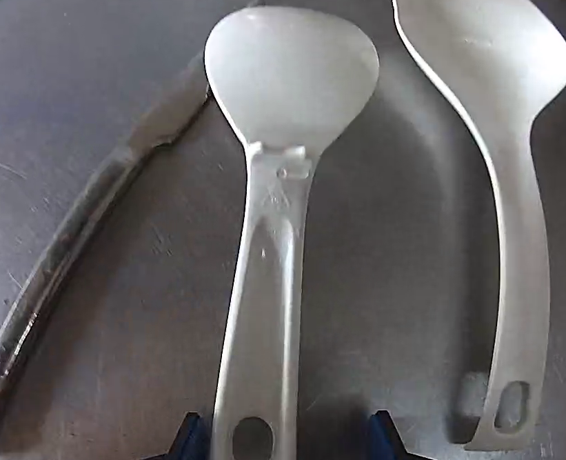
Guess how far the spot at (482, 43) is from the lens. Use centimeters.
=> 14.0 centimetres
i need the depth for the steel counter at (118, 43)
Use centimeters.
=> 16.7 centimetres
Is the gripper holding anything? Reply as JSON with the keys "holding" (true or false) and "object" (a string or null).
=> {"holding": false, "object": null}
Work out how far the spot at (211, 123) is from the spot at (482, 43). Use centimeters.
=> 10.6 centimetres
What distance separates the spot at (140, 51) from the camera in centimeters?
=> 16.4 centimetres
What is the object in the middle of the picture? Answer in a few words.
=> a white rice paddle
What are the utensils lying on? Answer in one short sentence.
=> They are lying on a dark grey, scratched flat surface.
